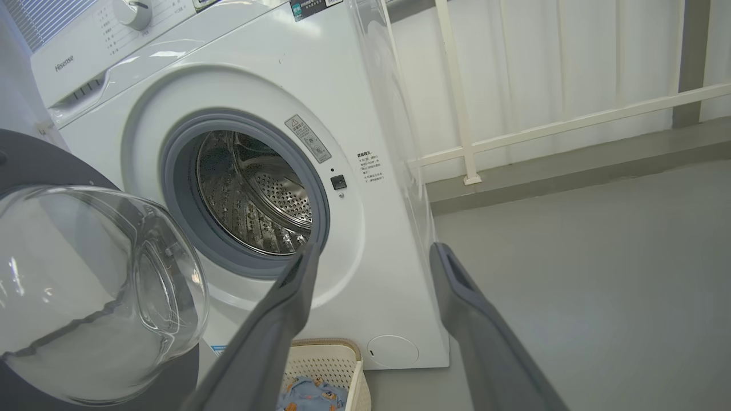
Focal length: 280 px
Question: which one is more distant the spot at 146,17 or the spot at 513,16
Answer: the spot at 513,16

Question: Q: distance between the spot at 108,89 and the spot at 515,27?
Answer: roughly 1.161m

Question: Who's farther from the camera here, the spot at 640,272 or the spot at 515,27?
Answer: the spot at 515,27

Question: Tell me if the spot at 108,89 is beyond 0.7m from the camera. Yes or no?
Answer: no

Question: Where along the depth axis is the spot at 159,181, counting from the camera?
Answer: roughly 0.503m

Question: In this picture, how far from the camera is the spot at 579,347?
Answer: roughly 0.533m

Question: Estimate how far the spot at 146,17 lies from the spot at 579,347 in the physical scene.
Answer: roughly 0.912m

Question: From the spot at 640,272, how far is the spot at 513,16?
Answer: roughly 0.878m

